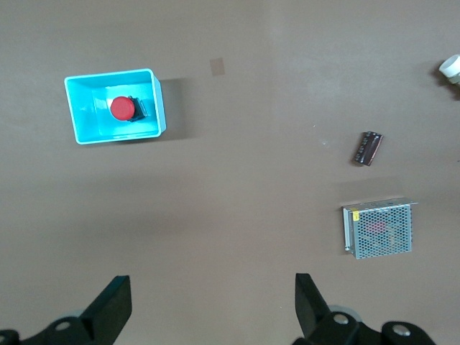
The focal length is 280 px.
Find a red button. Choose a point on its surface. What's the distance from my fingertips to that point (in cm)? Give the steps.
Where the fingertips would meet: at (214, 280), depth ~ 16.4 cm
Red button: at (122, 108), depth ~ 44.4 cm
Ahead = object depth - fingertip depth = 44.4 - 16.4 = 28.0 cm
Right of the fingertips ~ -16.5 cm
Down from the fingertips ~ -17.0 cm
Distance = sqrt(ahead**2 + right**2 + down**2) = sqrt(28.0**2 + (-16.5)**2 + (-17.0)**2) = 36.7 cm
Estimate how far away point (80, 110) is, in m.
0.477
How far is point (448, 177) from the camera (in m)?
0.550
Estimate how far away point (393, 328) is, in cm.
9.7
